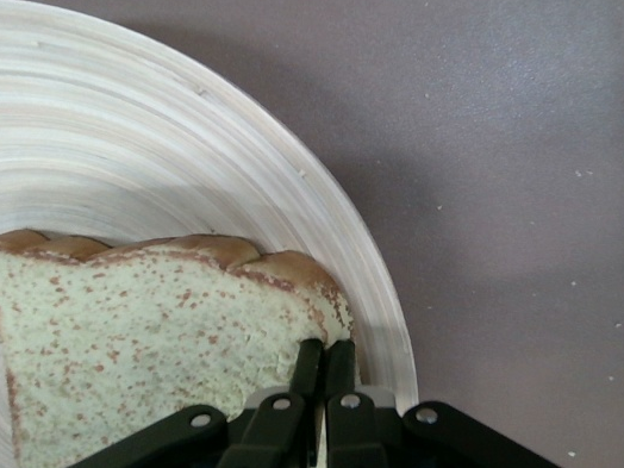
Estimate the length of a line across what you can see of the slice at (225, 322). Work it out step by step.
Physical size ≈ 12.8 cm
Endpoints: (5, 359), (346, 303)
Size in the image = √((346 − 5)² + (359 − 303)²) = 346 px
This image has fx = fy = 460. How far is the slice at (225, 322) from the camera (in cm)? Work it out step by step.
Distance = focal length × physical size / size in the image = 460 × 12.8 / 346 = 17.0 cm
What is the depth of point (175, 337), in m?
0.160
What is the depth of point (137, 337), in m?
0.161
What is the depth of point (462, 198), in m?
0.194
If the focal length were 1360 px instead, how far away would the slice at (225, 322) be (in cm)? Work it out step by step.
Distance = focal length × physical size / size in the image = 1360 × 12.8 / 346 = 50.3 cm
